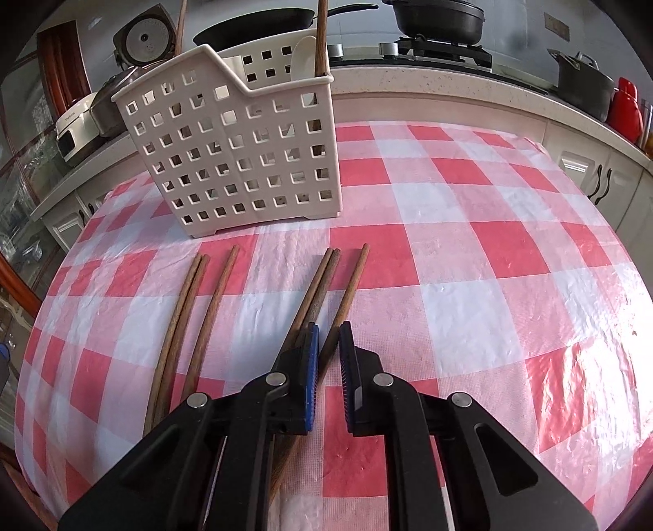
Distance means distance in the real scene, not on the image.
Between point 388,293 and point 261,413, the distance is 10.5 centimeters.
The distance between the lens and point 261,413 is 6.1 centimeters.
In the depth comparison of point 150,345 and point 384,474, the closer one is point 384,474.
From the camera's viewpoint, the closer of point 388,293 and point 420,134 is point 388,293.
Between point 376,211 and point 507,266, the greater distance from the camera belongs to point 376,211.
